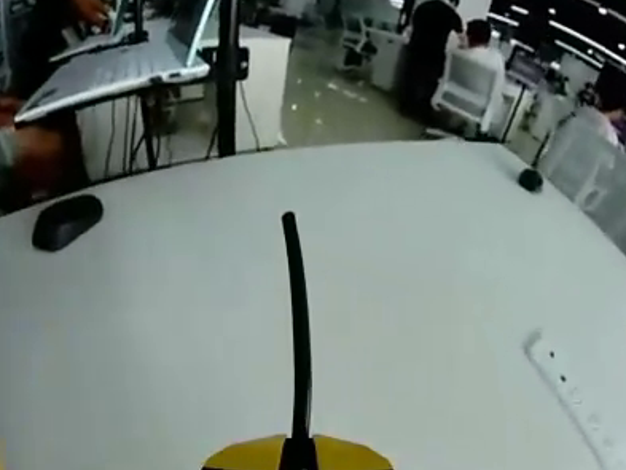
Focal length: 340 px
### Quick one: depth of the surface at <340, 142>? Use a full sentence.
The depth of the surface at <340, 142> is 233.1 cm.

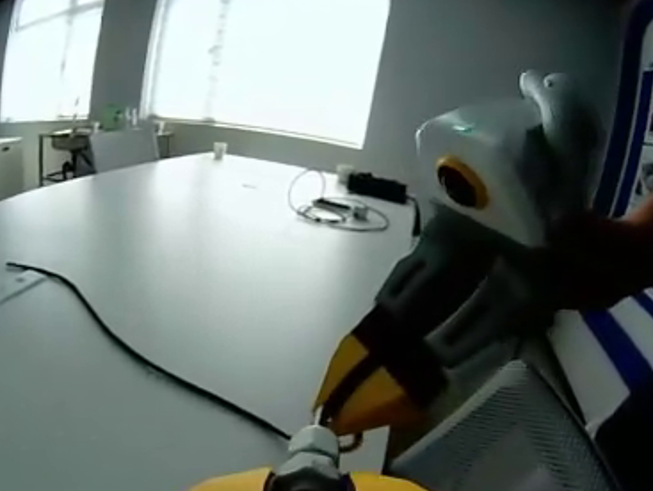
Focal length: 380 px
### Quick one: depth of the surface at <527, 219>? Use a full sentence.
The depth of the surface at <527, 219> is 13.6 cm.

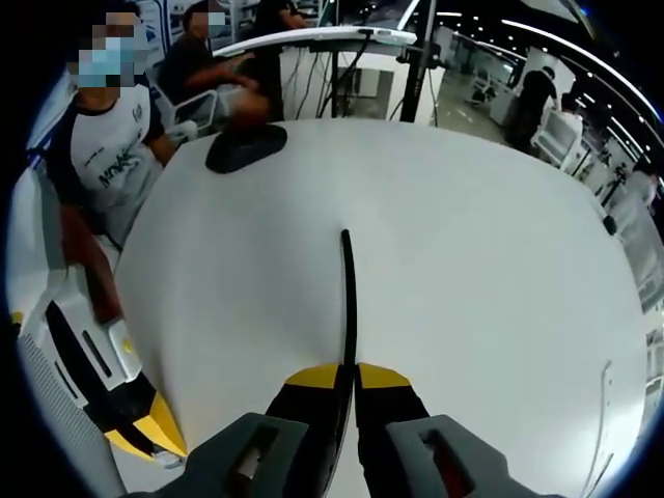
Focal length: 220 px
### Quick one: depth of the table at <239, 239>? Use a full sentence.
The depth of the table at <239, 239> is 16.5 cm.

